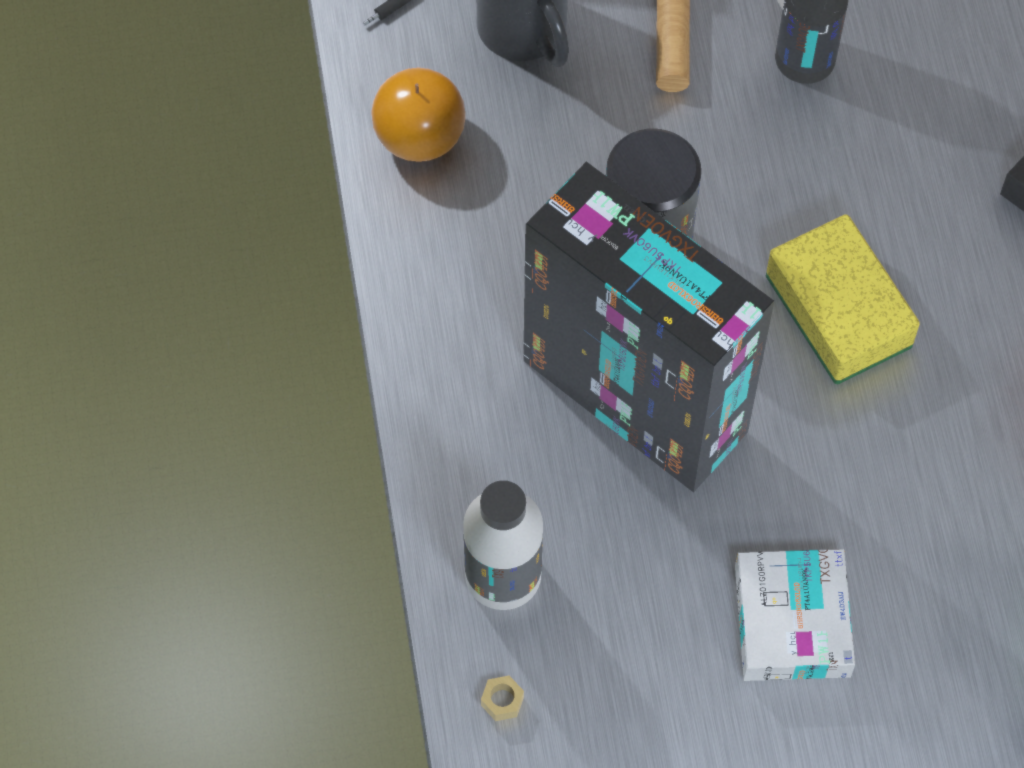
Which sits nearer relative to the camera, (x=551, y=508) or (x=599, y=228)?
(x=599, y=228)

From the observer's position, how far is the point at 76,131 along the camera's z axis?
3093 millimetres

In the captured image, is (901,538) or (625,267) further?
(901,538)

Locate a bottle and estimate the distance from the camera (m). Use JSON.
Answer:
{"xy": [503, 546], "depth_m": 1.779}

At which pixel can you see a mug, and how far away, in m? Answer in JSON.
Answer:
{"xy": [524, 29], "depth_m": 2.017}

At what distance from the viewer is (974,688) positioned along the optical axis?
6.058ft

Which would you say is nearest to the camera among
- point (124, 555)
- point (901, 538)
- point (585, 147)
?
point (901, 538)

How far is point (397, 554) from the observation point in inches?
74.30

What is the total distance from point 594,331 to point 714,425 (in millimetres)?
103

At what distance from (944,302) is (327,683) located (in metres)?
1.051

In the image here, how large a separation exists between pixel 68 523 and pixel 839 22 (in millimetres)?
1223

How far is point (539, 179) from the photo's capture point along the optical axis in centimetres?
201.3

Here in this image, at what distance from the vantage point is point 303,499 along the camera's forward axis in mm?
2902

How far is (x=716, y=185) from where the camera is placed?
2.012 m

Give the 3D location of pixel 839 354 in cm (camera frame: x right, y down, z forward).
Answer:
(23.0, -2.1, 190.9)

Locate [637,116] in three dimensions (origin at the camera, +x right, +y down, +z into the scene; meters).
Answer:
(0.094, -0.201, 2.036)

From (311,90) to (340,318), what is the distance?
0.295m

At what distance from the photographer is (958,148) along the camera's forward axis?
2.026 m

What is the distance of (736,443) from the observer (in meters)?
1.919
